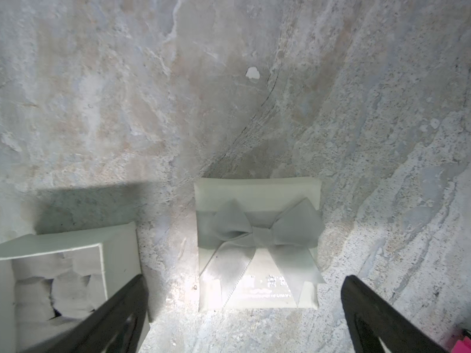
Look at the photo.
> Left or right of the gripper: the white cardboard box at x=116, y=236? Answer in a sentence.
To bring the tool in line with the white cardboard box at x=116, y=236, nudge it left.
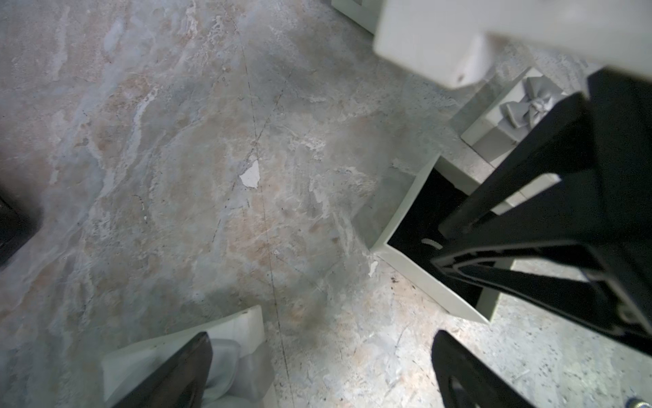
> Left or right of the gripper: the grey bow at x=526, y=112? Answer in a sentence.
To bring the tool in line with the grey bow at x=526, y=112, nudge it right.
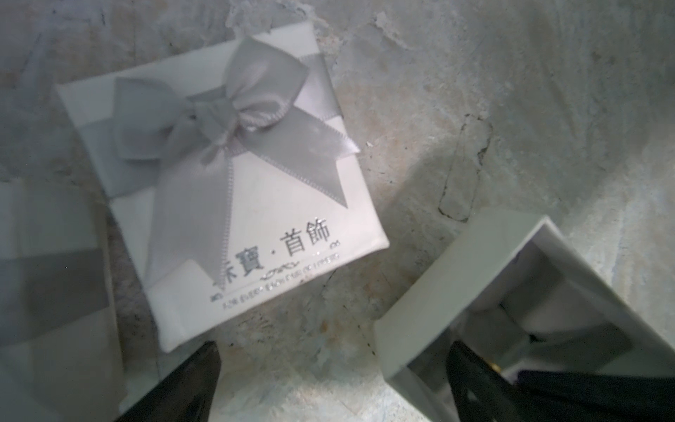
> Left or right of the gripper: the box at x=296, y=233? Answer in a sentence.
To bring the tool in line with the box at x=296, y=233, nudge it left.
